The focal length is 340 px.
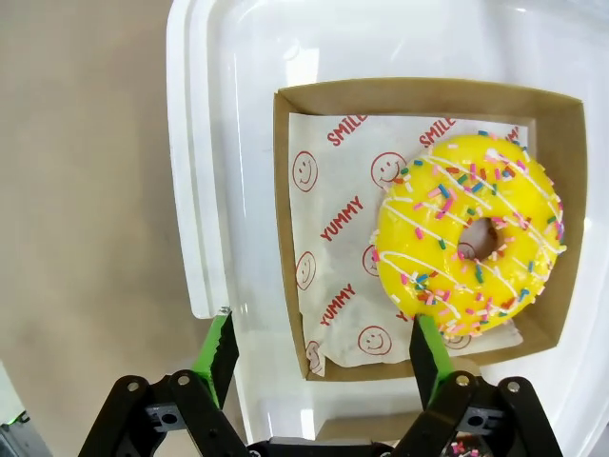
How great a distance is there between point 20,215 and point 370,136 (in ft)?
0.77

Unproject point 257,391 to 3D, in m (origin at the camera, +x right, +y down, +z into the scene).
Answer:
(-0.029, 0.094, 0.193)

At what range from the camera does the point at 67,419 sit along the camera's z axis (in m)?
0.23

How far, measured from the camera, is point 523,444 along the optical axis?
0.06 m

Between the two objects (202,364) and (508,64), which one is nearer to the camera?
(202,364)

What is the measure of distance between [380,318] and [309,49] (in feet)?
0.46

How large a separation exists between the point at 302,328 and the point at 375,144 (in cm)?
9.3

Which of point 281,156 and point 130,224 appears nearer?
point 281,156

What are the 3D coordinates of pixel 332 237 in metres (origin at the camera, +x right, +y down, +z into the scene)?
(0.013, 0.001, 0.169)

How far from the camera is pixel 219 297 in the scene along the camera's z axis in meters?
0.16

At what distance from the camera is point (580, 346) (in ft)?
0.59

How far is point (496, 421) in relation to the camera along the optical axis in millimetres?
83

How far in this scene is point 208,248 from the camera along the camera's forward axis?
15.4 centimetres

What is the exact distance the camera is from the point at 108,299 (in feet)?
0.64

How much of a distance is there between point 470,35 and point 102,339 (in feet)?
0.94

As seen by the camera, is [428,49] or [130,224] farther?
[130,224]

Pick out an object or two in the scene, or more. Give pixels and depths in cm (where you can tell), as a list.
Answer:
- box (285, 171): 14.3 cm
- yellow donut (466, 232)

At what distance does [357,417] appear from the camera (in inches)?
7.78
